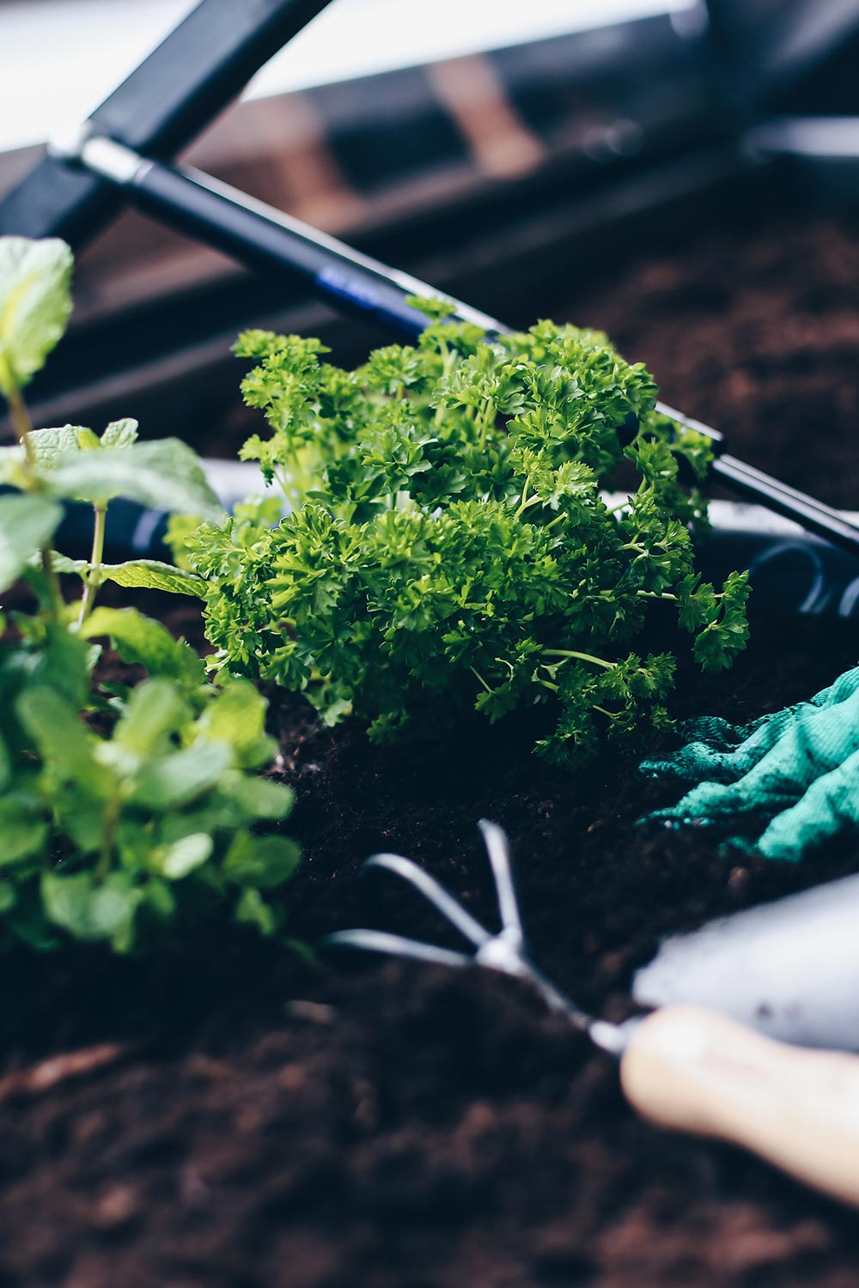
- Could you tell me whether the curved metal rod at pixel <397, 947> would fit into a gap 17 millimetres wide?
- Yes
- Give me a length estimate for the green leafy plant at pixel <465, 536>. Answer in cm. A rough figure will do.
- Roughly 23 centimetres at its longest.
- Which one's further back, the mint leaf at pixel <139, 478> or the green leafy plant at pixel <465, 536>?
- That would be the green leafy plant.
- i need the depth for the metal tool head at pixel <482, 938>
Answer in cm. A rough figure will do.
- It's about 55 centimetres away.
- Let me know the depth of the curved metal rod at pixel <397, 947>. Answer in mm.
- Approximately 542 millimetres.
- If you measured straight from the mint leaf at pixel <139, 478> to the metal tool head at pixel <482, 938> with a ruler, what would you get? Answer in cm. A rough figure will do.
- 19 centimetres or so.
